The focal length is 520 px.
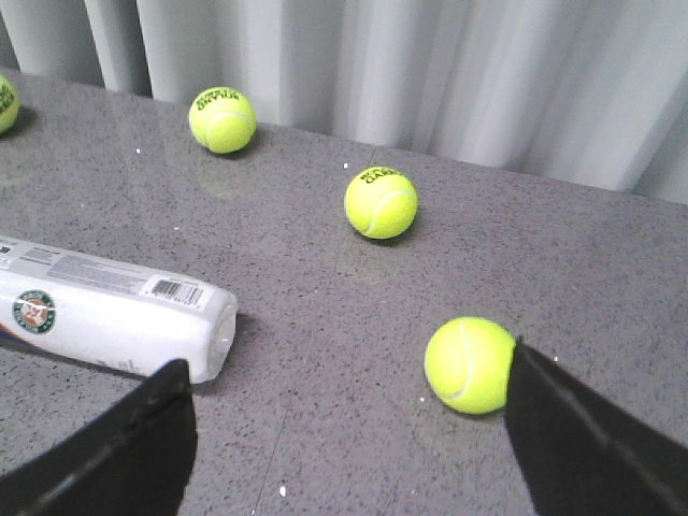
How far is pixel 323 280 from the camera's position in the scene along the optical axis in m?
0.46

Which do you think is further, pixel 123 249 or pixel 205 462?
pixel 123 249

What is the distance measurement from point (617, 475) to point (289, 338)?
35.4cm

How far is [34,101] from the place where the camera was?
63.5 cm

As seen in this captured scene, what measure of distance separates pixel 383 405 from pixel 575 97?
39.6 cm

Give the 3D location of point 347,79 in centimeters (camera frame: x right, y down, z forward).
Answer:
(0.0, -19.1, 60.1)

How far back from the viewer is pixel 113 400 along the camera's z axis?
0.37 m

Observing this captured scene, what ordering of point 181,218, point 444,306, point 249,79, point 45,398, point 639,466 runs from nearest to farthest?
point 639,466, point 45,398, point 444,306, point 181,218, point 249,79

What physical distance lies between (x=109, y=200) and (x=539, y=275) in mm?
418

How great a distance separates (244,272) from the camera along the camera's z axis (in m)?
0.46

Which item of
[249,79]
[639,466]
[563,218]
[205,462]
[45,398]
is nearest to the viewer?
[639,466]

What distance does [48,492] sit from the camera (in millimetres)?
68

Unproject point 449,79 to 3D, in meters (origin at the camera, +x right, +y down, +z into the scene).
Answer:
(0.111, -0.183, 0.577)

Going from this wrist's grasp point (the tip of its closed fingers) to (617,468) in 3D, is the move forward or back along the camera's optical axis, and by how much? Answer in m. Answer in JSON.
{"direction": "back", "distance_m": 0.044}

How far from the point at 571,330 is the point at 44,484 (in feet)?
1.44

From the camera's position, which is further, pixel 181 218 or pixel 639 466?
pixel 181 218

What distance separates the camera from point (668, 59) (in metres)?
0.49

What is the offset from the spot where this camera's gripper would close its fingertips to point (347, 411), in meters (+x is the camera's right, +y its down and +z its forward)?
(-0.001, 0.085, 0.257)

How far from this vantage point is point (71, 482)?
0.232 ft

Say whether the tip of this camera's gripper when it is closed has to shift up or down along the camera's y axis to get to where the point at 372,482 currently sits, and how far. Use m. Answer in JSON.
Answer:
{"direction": "down", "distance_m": 0.119}

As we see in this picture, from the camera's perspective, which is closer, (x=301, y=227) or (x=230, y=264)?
(x=230, y=264)

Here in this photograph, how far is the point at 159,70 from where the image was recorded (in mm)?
621

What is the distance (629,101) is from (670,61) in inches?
2.04

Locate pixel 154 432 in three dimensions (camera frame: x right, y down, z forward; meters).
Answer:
(-0.034, 0.032, 0.093)

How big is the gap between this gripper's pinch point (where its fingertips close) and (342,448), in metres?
0.26

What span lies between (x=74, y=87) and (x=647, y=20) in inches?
25.26

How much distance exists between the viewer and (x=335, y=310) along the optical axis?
1.442 ft
